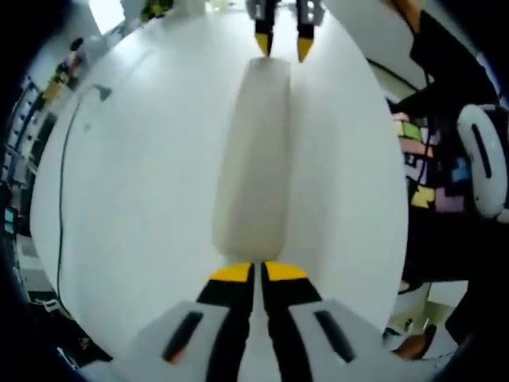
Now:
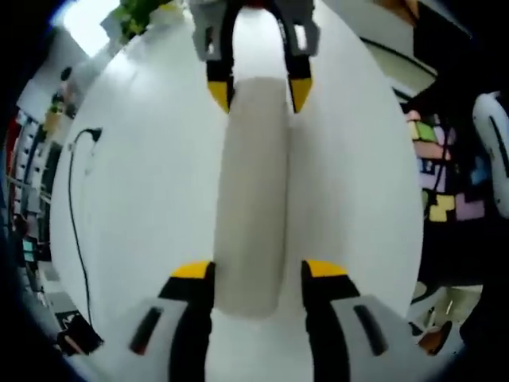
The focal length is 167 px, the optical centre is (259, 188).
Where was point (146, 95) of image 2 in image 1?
[162, 65]
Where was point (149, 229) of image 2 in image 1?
[143, 174]
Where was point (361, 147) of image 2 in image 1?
[351, 126]
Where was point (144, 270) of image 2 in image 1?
[127, 219]
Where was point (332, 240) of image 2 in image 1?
[324, 196]
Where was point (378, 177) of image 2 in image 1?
[365, 152]
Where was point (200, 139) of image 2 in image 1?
[211, 100]
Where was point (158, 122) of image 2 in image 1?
[172, 85]
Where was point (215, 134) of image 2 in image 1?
[225, 98]
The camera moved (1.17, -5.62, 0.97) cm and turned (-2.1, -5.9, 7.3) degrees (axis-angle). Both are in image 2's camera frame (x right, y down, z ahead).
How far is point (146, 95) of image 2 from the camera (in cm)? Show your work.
In image 1: (162, 65)
Lens distortion: too large to triangulate
Estimated depth ≈ 23.0 cm
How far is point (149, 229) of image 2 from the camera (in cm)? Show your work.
In image 1: (143, 174)
Lens distortion: too large to triangulate
Estimated depth ≈ 16.6 cm
